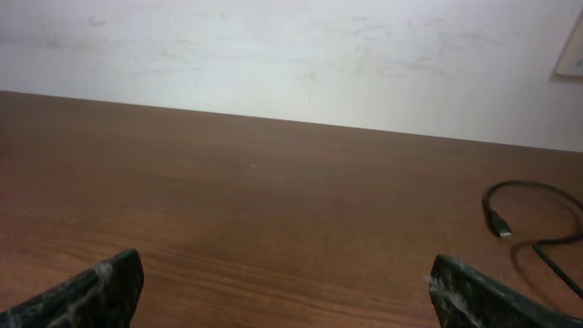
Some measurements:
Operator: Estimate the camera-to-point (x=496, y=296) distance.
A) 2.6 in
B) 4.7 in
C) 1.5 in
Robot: A) 2.6 in
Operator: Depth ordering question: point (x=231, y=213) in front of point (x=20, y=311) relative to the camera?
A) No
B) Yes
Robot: A) No
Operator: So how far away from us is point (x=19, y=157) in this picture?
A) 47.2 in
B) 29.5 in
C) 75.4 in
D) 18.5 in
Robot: D) 18.5 in
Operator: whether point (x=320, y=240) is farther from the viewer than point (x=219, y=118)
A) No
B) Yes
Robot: A) No
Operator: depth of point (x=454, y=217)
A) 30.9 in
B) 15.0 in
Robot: B) 15.0 in
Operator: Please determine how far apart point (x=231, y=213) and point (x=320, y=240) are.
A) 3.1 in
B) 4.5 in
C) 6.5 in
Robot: B) 4.5 in
